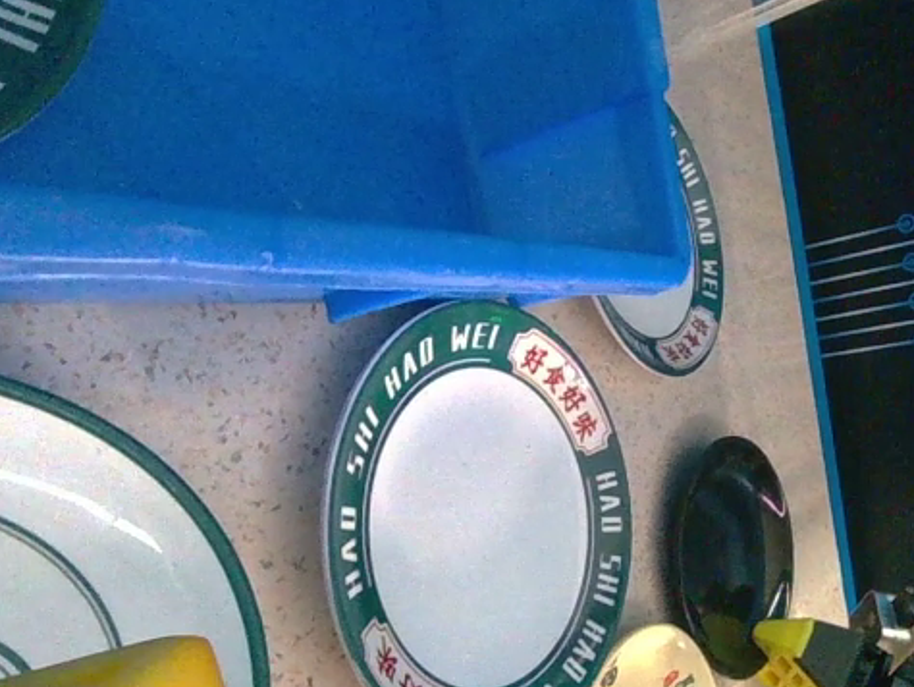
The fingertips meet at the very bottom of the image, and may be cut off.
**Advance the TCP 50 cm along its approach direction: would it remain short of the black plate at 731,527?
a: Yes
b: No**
b

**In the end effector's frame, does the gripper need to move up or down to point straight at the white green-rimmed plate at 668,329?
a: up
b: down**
b

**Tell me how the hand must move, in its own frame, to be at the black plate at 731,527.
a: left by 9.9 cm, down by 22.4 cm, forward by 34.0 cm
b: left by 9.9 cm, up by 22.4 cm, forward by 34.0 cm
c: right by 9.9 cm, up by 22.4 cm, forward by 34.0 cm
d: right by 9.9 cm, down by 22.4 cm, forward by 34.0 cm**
d

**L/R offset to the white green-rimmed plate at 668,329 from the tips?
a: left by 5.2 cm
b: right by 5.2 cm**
b

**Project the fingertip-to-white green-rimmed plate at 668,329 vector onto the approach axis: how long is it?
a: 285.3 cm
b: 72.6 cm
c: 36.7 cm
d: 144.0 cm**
c

